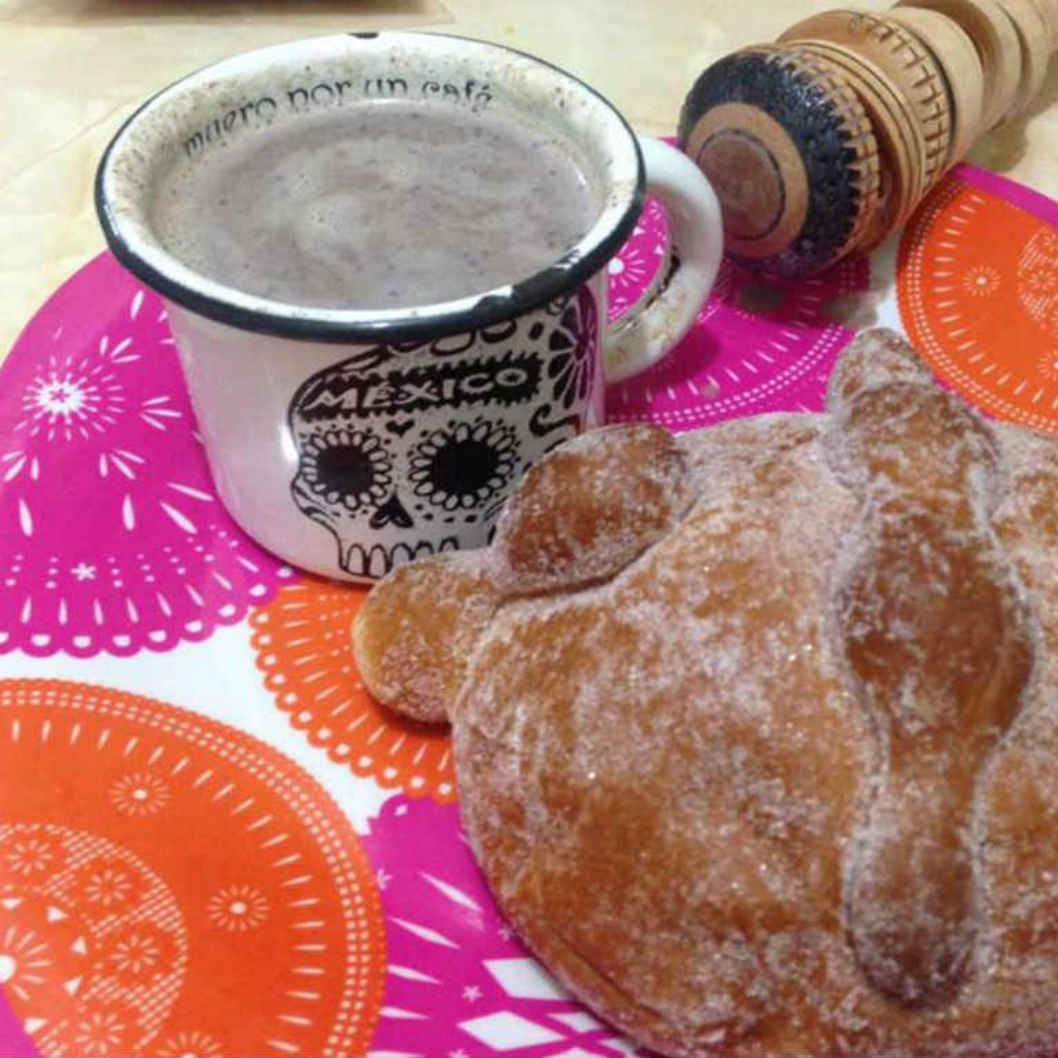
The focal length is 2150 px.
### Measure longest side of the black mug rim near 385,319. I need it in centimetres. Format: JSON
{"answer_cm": 8.3}

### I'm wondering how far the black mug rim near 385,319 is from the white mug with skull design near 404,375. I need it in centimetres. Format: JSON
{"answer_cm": 1.4}

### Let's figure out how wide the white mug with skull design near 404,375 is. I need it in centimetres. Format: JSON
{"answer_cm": 9.2}

